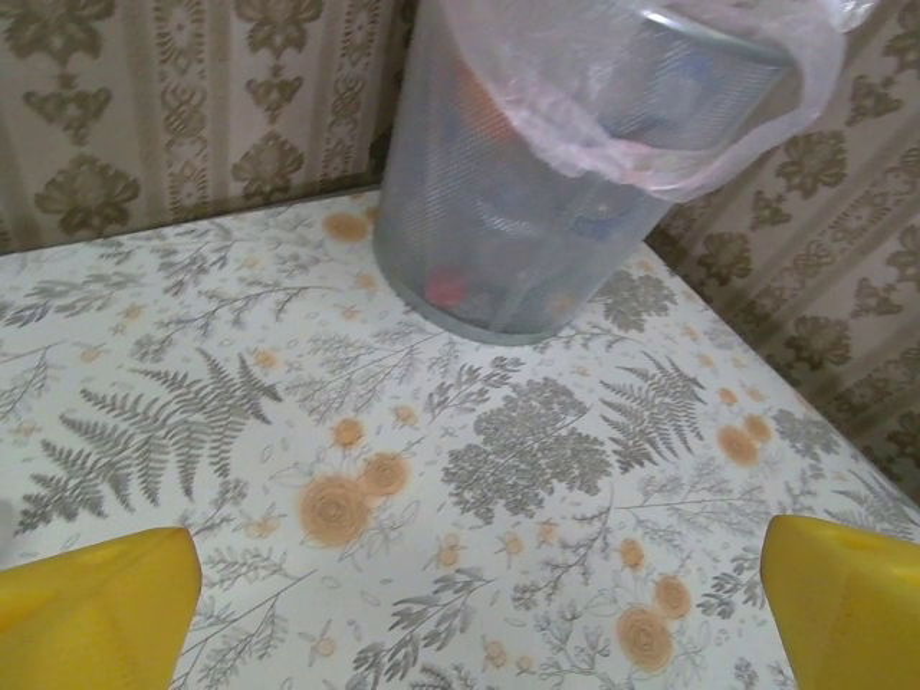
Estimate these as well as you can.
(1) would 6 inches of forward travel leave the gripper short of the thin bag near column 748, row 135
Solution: yes
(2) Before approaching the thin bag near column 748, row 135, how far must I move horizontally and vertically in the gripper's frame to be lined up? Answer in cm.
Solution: right by 16.4 / up by 4.1
